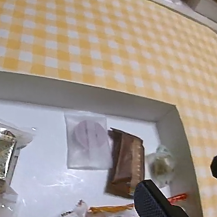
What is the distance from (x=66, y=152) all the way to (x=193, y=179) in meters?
0.181

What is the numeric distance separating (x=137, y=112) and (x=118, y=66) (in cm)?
10.2

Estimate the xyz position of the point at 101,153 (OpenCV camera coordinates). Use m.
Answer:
(-0.008, 0.056, 0.286)

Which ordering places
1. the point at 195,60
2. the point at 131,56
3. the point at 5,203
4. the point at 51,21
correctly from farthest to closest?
1. the point at 195,60
2. the point at 131,56
3. the point at 51,21
4. the point at 5,203

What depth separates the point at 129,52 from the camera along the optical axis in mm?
434

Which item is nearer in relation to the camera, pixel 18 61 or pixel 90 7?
pixel 18 61

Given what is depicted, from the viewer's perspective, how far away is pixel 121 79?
38.5cm

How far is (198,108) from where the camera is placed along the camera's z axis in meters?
0.465

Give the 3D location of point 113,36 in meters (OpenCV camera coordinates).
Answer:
(0.016, -0.142, 0.439)

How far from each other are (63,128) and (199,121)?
29.9 centimetres

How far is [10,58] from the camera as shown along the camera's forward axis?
293 mm

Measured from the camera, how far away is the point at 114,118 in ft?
1.073

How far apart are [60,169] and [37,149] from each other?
3.5 centimetres

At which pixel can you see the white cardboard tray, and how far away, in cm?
[63,92], 27.0 cm

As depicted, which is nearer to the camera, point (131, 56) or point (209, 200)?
point (209, 200)

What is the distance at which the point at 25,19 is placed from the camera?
350 millimetres

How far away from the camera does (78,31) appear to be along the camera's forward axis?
1.303 feet

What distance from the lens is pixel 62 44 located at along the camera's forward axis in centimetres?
35.9
